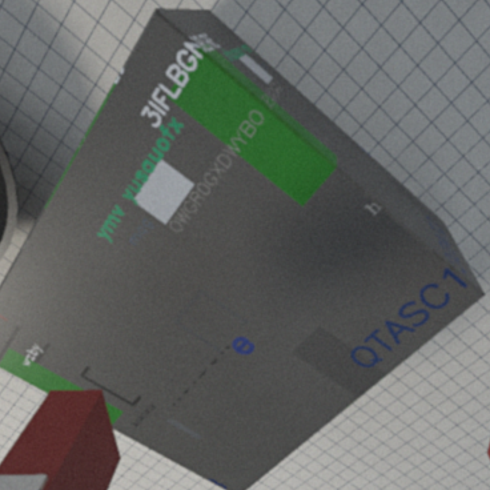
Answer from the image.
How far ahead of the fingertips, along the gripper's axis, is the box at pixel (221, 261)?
3.4 cm.

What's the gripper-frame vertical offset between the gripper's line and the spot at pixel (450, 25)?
Up by 8.4 cm.

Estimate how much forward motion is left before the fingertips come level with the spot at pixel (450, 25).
8.8 cm.

